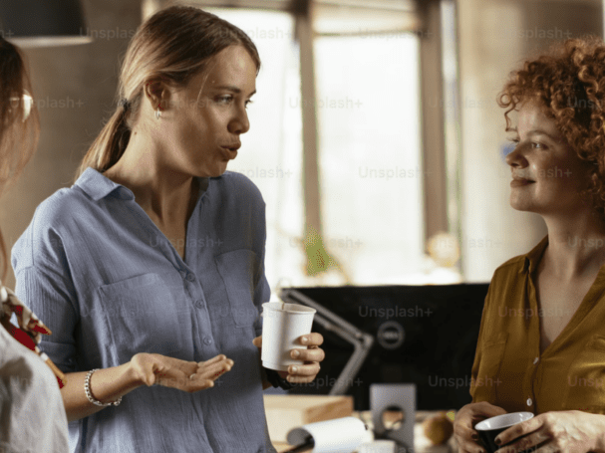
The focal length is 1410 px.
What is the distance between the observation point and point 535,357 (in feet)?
6.28

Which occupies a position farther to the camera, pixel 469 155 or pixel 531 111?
pixel 469 155

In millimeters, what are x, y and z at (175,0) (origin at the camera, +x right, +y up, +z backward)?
(-587, 1046, -6539)

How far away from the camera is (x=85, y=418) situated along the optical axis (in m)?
2.08

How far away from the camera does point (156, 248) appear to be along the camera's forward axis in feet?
6.98

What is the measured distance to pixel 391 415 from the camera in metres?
3.65

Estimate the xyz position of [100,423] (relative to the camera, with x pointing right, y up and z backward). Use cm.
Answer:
(-30, -29, -207)

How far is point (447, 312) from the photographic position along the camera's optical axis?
3.57 m

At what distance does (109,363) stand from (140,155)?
0.33 metres

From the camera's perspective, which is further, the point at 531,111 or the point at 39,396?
the point at 531,111

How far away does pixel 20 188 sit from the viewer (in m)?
5.48

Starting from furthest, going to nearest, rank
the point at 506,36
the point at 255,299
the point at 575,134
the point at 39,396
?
the point at 506,36 > the point at 255,299 > the point at 575,134 > the point at 39,396

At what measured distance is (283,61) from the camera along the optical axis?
22.0 feet

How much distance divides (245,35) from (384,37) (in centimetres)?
449

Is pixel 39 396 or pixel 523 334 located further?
pixel 523 334

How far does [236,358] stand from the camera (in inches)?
85.3

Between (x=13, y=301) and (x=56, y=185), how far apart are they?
3999 mm

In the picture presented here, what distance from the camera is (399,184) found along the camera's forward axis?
21.6 ft

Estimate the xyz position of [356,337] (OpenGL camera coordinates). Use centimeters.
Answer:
(14, -28, -359)

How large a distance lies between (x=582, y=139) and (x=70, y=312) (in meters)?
0.77

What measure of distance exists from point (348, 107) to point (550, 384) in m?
4.87

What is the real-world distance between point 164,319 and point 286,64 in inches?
185

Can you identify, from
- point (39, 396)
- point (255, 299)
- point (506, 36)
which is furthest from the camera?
point (506, 36)
